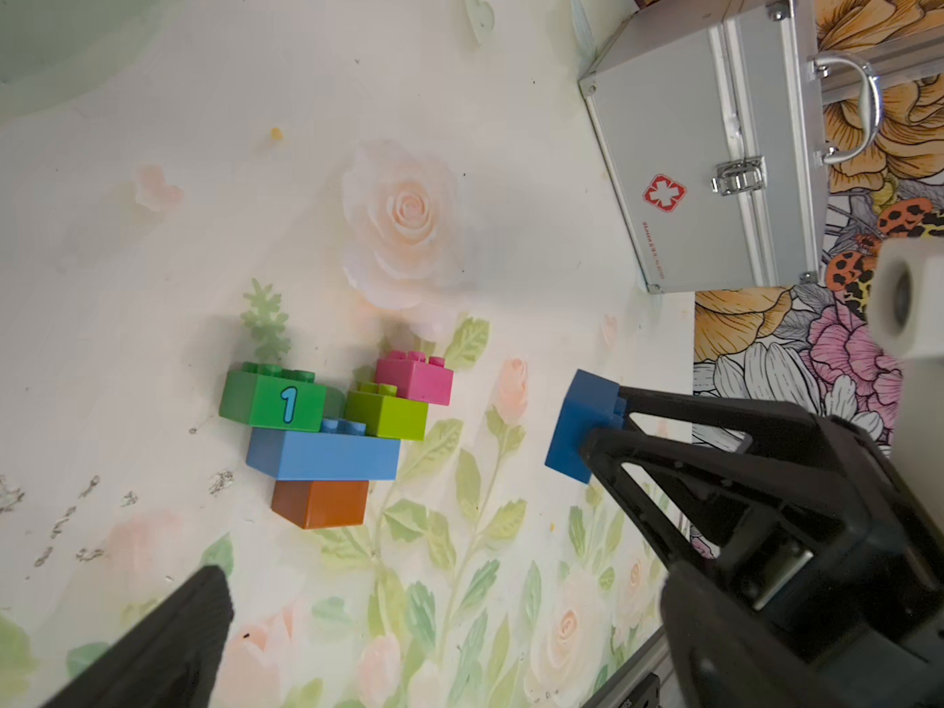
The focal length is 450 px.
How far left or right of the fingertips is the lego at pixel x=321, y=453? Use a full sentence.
The lateral move that lines the hand up with the lego at pixel x=321, y=453 is 5.7 centimeters left.
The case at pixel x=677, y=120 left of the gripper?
No.
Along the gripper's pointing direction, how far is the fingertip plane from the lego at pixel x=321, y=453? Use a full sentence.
Measured along the approach axis, the fingertips are short of the lego at pixel x=321, y=453 by 9.4 centimeters.
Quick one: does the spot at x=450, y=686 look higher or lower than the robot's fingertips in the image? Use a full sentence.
The spot at x=450, y=686 is lower in the image.
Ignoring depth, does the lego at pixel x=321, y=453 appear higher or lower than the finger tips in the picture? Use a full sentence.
In the picture, the lego at pixel x=321, y=453 appears higher than the finger tips.
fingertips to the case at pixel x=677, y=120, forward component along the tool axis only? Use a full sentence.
Along the gripper's pointing direction, the case at pixel x=677, y=120 lies ahead of the fingertips by 38.6 centimeters.
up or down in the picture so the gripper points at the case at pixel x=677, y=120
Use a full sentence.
Judging by the wrist camera, the tool tip reaches alignment with the case at pixel x=677, y=120 by moving up.
